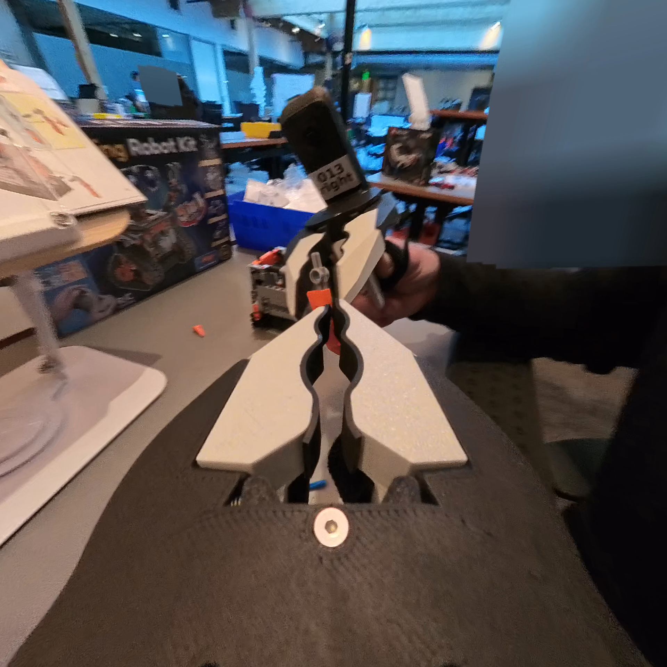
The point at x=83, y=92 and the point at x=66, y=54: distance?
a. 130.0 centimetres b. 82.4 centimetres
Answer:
a
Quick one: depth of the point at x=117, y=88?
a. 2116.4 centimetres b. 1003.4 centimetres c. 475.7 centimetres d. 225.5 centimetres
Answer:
c
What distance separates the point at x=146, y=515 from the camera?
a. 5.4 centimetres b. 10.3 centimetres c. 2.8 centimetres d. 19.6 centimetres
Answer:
a
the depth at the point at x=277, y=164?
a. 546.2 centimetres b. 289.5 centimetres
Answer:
b
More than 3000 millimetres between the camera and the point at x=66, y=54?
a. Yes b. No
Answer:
a
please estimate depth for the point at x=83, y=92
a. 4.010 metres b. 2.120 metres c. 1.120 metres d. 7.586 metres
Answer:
a
